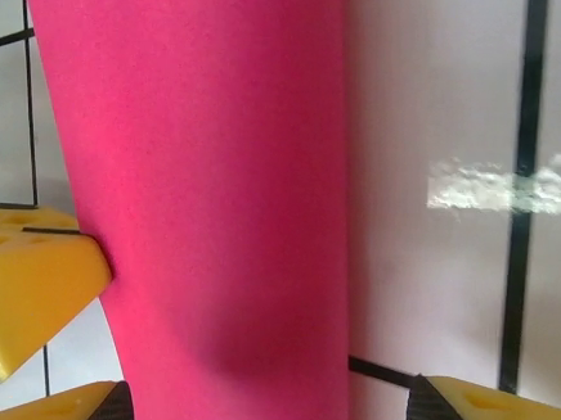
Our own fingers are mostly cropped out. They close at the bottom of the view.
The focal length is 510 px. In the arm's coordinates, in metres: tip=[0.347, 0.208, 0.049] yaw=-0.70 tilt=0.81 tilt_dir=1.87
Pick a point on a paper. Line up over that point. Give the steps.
Paper: at (216, 162)
Spot straight below the gripper: (373, 353)
Error right in the image: about -0.019 m
Error up in the image: about 0.046 m
Image right, in the arm's axes = (cos(yaw), sin(yaw)) = (cos(-0.70), sin(-0.70)) = (0.765, -0.644)
Image up, in the arm's axes = (-sin(yaw), cos(yaw)) = (0.644, 0.765)
Move = error right * image right + error up * image up = -0.019 * (0.765, -0.644) + 0.046 * (0.644, 0.765) = (0.015, 0.047) m
Goal = tip + move = (0.347, 0.208) + (0.015, 0.047) = (0.362, 0.255) m
Length of the move = sqrt(0.015^2 + 0.047^2) = 0.049 m
Lined up already (within 0.02 m)? 0.049 >= 0.02, so no
